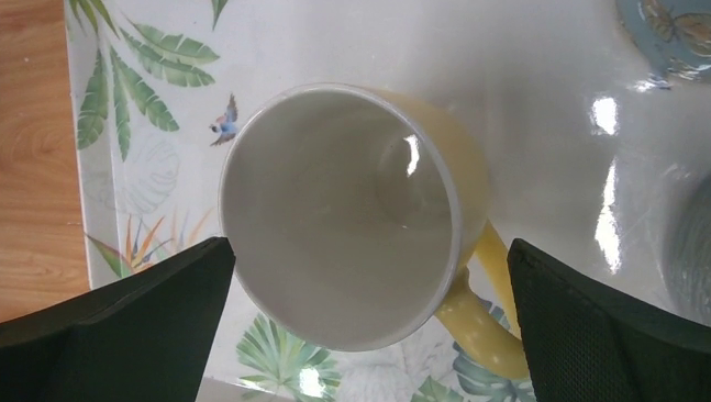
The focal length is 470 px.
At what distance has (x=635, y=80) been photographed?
0.189 m

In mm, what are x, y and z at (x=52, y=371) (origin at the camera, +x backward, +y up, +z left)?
(-74, -26, 46)

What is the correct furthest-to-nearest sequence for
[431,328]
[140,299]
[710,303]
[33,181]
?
[33,181]
[431,328]
[710,303]
[140,299]

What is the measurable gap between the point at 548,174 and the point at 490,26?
72 mm

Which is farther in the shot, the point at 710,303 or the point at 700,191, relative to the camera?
the point at 700,191

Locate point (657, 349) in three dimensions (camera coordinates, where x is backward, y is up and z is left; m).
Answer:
(-0.065, -0.021, -0.043)

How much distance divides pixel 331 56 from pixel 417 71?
4.7 centimetres

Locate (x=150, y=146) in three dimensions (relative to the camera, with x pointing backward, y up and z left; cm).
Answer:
(-30.4, 3.5, 12.9)

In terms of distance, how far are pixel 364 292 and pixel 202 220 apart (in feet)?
0.530

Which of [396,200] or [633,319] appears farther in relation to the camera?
[396,200]

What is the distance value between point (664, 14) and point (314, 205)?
13.3cm

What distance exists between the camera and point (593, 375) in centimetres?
8.5

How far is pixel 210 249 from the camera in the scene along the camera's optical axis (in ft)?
0.448

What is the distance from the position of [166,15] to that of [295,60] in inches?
3.65

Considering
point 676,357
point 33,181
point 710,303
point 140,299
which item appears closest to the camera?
point 676,357

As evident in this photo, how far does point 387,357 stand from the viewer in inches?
10.24

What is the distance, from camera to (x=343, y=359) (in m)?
0.272

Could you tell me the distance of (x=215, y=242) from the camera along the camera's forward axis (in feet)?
0.466

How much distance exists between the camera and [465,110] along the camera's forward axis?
0.718ft

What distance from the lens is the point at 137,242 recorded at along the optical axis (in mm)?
323

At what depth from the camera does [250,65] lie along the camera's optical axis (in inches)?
10.40

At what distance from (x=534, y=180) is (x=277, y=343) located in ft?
0.581

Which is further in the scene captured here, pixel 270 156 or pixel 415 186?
pixel 415 186
